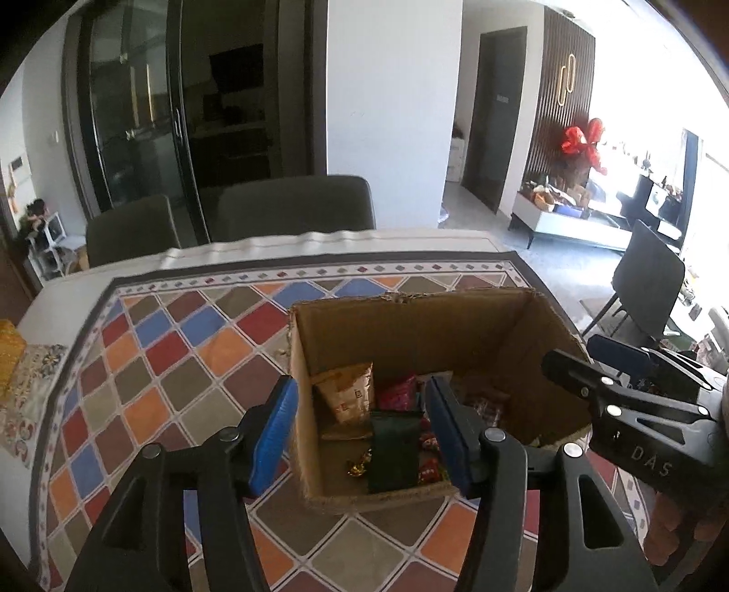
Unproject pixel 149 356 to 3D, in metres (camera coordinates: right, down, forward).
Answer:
(-0.330, 0.073, 0.341)

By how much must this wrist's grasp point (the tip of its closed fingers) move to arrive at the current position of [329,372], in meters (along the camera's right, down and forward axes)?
(-0.032, 0.028, 0.145)

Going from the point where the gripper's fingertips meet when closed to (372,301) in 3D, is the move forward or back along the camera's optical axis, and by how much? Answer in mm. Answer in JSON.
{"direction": "forward", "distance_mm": 89}

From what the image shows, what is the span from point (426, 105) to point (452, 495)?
138.0 centimetres

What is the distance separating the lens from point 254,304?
433 mm

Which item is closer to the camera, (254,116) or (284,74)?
(284,74)

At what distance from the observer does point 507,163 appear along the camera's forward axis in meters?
2.28

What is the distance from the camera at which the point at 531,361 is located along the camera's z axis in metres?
0.25

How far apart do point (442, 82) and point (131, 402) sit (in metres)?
1.50

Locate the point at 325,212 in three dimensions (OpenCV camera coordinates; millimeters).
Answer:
(-81, -223, 613)

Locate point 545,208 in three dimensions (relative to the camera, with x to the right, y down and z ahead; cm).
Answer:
(145.9, -80.1, 176.8)

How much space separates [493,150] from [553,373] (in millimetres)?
3283

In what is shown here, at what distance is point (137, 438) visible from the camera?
9.69 inches

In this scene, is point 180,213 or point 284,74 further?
point 180,213

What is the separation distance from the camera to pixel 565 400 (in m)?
0.20

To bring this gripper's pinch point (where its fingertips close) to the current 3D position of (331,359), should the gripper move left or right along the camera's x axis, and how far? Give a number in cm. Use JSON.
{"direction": "left", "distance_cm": 2.7}

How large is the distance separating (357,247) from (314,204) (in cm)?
15.8

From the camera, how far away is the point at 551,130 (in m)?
1.62

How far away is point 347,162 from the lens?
117.2 cm

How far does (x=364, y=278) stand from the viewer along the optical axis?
489 mm

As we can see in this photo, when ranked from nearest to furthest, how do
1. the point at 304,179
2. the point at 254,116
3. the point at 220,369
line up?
the point at 220,369, the point at 304,179, the point at 254,116

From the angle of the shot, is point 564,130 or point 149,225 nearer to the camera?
point 149,225

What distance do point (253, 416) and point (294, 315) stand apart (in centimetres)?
12.2

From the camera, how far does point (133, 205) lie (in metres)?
0.57

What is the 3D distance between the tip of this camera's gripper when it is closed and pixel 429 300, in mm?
120

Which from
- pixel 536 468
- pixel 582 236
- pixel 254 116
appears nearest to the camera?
pixel 536 468

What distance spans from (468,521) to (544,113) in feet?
8.82
